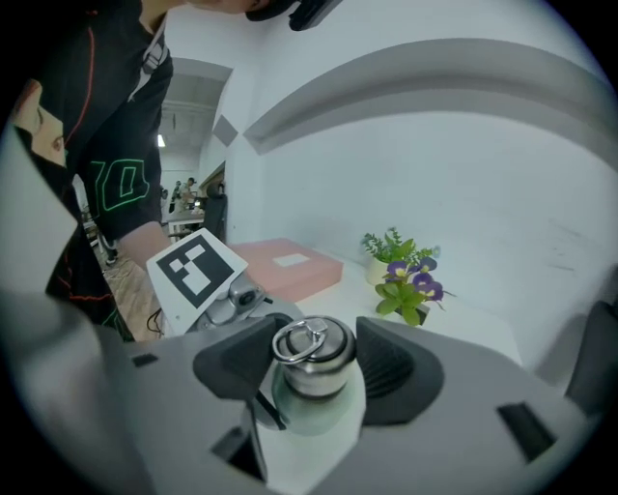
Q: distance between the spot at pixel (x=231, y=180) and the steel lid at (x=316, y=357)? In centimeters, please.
127

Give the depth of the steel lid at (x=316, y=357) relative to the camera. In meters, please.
0.06

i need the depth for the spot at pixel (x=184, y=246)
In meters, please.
0.12

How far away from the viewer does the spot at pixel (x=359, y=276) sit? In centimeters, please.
46

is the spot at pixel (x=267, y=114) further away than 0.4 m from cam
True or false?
true

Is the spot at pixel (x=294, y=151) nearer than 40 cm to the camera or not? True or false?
false

